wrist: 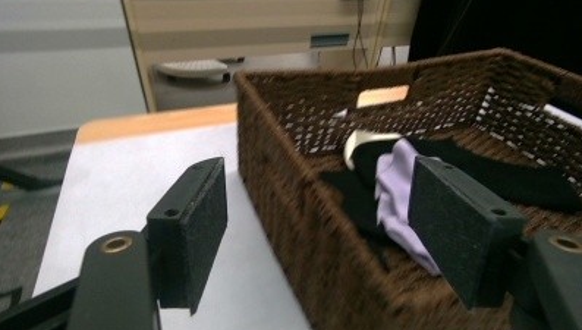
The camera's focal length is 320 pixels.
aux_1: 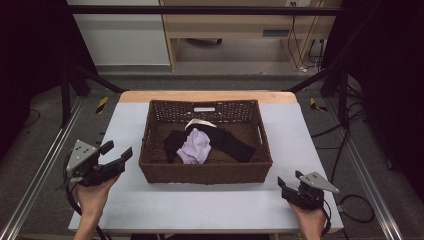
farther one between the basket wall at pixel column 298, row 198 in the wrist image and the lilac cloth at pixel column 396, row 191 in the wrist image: the lilac cloth
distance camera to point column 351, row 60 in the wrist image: 1.829 meters
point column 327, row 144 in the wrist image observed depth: 0.406 meters
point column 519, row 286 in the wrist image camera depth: 0.066 meters
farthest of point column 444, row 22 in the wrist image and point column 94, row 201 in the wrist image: point column 444, row 22 in the wrist image
